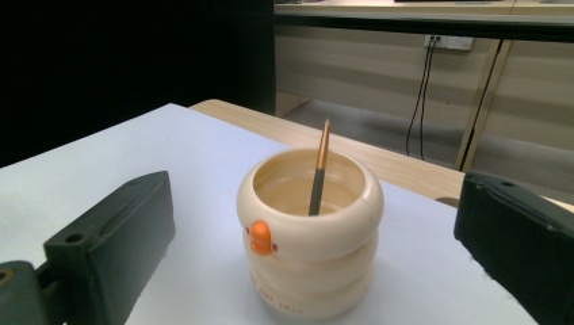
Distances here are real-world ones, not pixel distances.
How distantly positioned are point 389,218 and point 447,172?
0.492ft

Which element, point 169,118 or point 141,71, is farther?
point 141,71

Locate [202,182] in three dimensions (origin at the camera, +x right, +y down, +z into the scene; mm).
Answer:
(-107, 25, 377)

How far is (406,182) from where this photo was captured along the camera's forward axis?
38.5cm

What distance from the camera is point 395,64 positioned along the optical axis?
1.371 meters

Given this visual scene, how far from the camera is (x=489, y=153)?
133.8 cm

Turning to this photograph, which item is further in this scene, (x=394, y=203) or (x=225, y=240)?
(x=394, y=203)

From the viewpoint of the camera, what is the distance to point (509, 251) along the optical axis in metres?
0.072

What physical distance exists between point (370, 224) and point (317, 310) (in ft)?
0.263

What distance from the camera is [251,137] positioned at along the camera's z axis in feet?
1.538

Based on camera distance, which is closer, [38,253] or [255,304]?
[255,304]

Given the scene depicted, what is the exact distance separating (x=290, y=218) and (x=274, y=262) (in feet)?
0.130

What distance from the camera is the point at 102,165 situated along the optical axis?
42.5cm

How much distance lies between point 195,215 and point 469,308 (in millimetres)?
266

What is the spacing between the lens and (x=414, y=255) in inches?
10.45

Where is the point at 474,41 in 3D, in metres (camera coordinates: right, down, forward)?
(0.748, -0.482, 1.155)

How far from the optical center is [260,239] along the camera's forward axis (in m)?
0.177
